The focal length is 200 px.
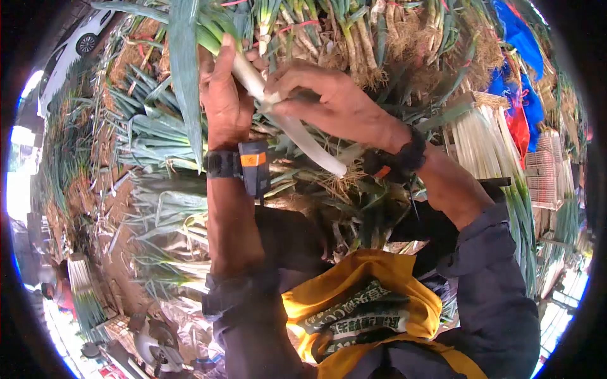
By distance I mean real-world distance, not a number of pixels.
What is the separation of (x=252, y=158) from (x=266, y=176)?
3.2 cm

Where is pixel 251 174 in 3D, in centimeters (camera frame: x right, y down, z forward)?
(-6.6, -1.7, 23.9)

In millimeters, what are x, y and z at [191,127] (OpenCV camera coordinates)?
(-188, -100, 274)

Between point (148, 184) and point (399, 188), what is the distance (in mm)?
1083

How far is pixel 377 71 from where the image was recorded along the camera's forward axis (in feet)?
1.83

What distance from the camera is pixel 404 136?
207 millimetres

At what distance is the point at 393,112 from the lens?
0.73 meters

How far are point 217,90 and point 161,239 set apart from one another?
35.63 inches

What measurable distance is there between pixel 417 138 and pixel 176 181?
39.28 inches

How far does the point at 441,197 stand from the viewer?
23.5cm

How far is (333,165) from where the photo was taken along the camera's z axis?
0.38 metres

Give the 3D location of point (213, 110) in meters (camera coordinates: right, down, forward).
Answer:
(-0.118, -0.100, 0.219)

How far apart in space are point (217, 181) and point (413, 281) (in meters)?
0.41

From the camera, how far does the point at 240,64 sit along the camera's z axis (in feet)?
0.71

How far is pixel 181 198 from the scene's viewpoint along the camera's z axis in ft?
2.16

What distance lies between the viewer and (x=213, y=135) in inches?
9.15

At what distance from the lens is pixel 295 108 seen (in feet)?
0.69
